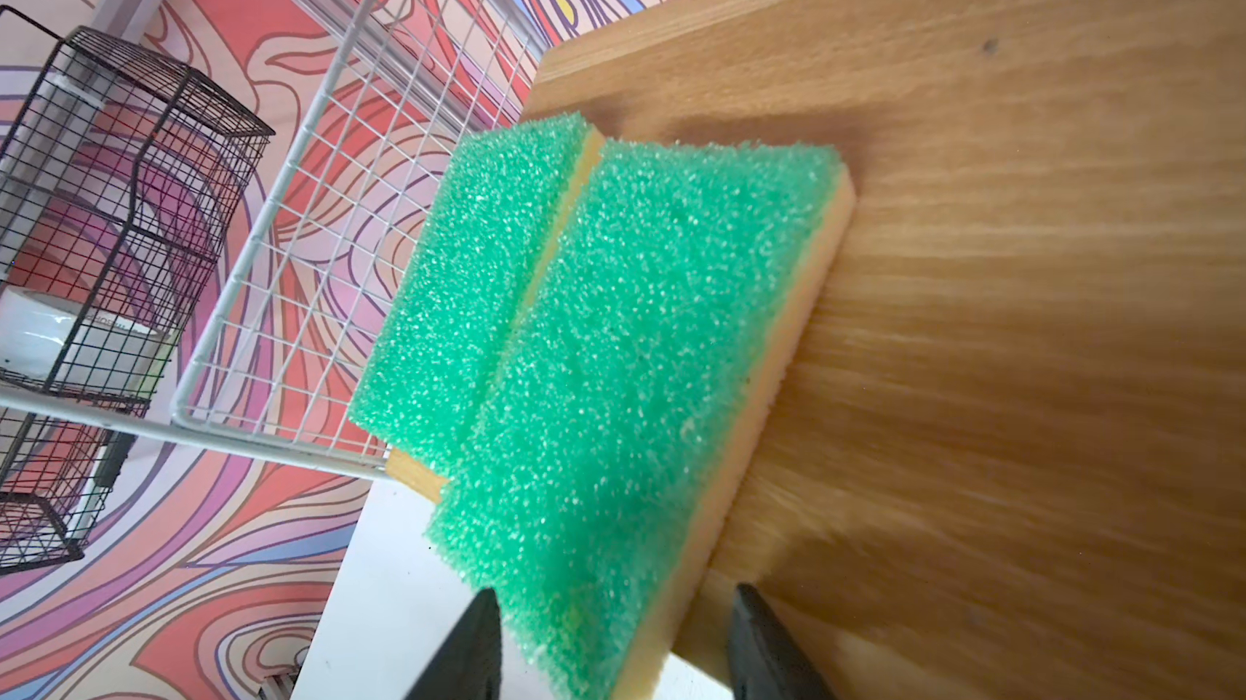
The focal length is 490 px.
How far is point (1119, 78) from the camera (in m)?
0.090
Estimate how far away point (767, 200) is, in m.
0.099
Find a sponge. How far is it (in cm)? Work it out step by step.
Pixel: (583, 507)
Opposite edges: (522, 651), (733, 147)
Size in the image = √((733 - 522)² + (651 - 147)²) = 546 px
Real size ≈ 10.8 cm
Depth = focal length × real size / size in the image = 490 × 10.8 / 546 = 9.7 cm
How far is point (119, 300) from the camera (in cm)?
46.1
